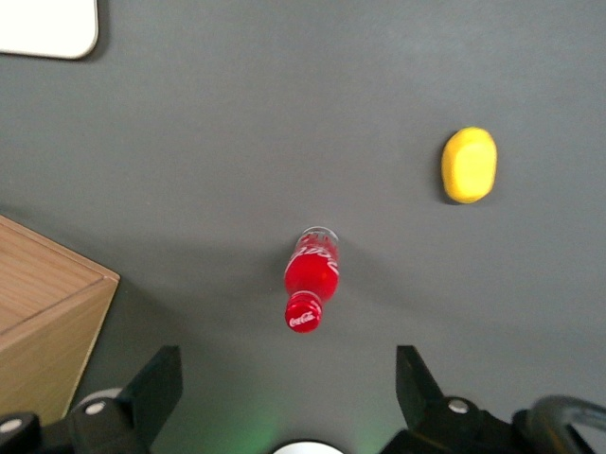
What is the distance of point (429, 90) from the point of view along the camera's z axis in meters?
0.406

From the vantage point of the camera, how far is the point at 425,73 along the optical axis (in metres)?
0.402

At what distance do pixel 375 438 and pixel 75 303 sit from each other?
43.4 cm

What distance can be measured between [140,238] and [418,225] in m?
0.353

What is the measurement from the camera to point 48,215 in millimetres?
473

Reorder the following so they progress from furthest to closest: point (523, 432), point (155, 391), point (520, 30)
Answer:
point (520, 30)
point (155, 391)
point (523, 432)

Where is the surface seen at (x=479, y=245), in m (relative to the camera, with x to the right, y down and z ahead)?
(0.211, 0.022, 0.445)

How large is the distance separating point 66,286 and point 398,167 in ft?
1.336

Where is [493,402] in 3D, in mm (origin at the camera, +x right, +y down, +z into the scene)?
(255, 240, 495)

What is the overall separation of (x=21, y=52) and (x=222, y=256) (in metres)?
0.333

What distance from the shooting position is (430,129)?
1.366 feet

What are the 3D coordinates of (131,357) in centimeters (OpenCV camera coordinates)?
(-25.1, 18.5, 51.5)

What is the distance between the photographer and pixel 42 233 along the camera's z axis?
1.577 ft

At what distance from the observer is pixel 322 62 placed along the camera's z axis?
40.7 cm

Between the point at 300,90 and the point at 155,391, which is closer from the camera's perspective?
the point at 155,391

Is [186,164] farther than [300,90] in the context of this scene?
Yes

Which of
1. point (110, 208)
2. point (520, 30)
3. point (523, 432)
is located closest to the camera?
point (523, 432)

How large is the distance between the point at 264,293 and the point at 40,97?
1.196 ft

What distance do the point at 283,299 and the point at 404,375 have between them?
361 mm

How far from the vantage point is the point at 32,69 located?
430 mm

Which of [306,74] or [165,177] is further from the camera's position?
[165,177]

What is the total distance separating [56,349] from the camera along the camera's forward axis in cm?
39.7

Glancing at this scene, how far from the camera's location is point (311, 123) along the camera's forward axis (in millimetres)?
423
